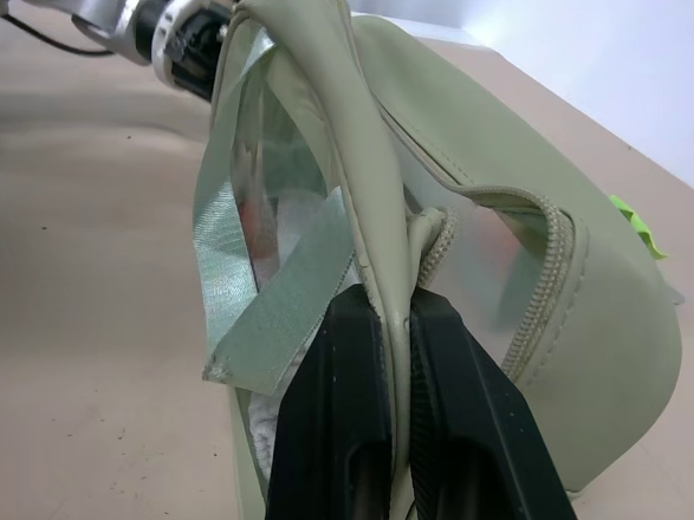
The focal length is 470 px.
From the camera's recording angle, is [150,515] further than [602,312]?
Yes

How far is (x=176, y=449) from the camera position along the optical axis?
0.663 feet

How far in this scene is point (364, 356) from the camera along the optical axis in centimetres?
6.8

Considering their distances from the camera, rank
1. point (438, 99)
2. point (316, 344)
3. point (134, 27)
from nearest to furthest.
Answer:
point (316, 344) < point (438, 99) < point (134, 27)

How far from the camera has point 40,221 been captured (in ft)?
0.92

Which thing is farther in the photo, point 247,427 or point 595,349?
point 247,427

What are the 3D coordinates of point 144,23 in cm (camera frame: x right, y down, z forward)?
(-14.1, -16.5, 31.8)

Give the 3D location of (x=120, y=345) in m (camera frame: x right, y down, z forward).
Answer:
(-0.114, 0.043, 0.232)

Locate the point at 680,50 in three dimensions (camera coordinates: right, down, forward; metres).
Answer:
(0.416, -0.262, 0.581)

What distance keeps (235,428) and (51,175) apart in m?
0.23

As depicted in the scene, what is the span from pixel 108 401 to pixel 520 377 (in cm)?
19.2

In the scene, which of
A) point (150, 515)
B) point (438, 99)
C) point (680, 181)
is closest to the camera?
point (438, 99)

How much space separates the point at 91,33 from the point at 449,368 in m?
0.38

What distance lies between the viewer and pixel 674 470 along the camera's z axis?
24.9 centimetres

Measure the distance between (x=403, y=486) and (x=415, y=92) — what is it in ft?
0.36

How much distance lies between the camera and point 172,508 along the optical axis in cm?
18.5

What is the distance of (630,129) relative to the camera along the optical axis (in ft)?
2.12

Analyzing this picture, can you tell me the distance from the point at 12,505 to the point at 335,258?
169 mm

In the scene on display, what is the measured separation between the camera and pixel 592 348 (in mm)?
90

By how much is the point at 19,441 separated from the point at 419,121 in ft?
0.66

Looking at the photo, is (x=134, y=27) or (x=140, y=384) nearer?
(x=140, y=384)

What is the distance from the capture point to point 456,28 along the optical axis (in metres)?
0.93

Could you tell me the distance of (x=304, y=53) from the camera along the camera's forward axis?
128mm
